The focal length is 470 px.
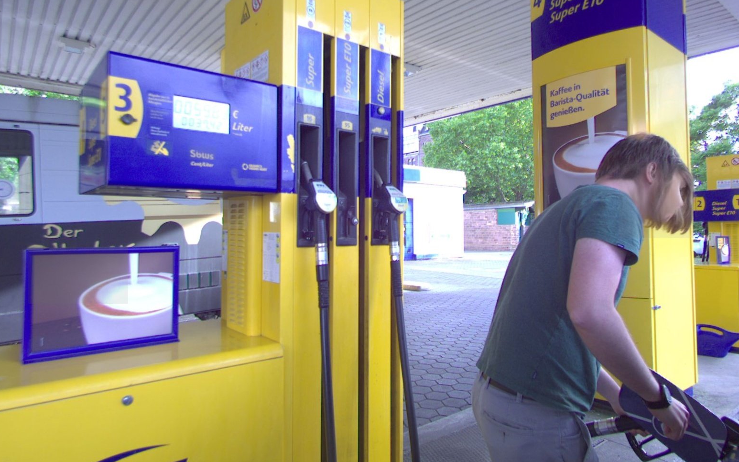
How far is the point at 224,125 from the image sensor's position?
51.4 inches

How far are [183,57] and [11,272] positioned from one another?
4.14 m

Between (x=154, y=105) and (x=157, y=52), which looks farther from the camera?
(x=154, y=105)

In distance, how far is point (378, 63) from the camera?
1903mm

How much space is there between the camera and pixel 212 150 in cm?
128

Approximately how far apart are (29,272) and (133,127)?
13.3 ft

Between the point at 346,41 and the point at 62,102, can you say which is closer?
the point at 346,41

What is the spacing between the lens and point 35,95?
451cm

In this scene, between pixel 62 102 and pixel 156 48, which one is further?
pixel 62 102

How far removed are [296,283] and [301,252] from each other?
8262mm

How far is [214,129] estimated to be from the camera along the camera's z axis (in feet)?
4.23

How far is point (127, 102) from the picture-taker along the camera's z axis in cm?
134

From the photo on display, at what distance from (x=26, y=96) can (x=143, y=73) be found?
4.15 metres

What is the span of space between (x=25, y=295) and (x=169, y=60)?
13.7 ft

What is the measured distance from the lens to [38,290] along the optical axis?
4.39 m

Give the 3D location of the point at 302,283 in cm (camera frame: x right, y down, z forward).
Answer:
(-176, 133, 1258)

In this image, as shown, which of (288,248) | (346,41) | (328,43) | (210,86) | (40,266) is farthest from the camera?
(288,248)

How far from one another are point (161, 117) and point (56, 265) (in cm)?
414

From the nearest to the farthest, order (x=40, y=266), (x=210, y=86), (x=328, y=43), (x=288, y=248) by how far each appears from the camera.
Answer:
(x=210, y=86) → (x=328, y=43) → (x=40, y=266) → (x=288, y=248)

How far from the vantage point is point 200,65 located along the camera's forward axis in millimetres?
1261

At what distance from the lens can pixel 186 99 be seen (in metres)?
1.23

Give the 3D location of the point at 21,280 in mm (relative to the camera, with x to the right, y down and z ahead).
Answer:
(-3121, 430, 4292)

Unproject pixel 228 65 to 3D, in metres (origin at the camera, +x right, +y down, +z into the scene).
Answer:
(-0.40, -0.45, 1.32)
